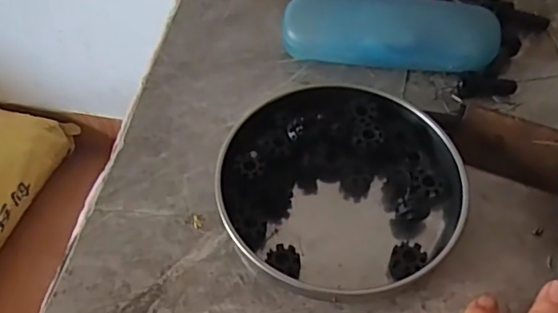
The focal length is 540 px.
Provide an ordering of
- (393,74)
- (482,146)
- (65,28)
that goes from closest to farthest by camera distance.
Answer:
(482,146), (393,74), (65,28)

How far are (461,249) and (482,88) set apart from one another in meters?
0.120

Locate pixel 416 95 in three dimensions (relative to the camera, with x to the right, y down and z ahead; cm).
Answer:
(9.7, -4.3, 38.1)

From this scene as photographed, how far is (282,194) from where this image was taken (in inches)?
12.66

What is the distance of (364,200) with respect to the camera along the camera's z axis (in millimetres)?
343

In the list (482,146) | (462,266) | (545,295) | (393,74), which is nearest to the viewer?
(545,295)

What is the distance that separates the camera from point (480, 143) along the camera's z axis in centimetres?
34.3

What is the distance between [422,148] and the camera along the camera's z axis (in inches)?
13.21

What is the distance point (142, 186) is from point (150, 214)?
22 millimetres

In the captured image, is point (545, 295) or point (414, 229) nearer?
point (545, 295)

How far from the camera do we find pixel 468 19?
37.4 centimetres

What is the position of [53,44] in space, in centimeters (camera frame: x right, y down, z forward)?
(-44.6, -22.2, 106.4)

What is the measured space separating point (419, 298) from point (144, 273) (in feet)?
0.505

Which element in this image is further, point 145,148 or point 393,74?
point 393,74

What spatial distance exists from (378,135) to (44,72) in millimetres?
986

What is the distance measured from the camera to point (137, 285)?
0.300m

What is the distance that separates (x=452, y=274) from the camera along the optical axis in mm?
306

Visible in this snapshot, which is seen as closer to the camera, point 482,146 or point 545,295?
point 545,295

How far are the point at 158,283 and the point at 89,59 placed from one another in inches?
33.96

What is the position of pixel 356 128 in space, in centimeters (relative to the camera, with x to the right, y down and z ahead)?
(4.8, -1.7, 33.5)

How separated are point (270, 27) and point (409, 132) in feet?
0.488

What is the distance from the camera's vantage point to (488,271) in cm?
30.7

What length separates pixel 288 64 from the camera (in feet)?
1.308
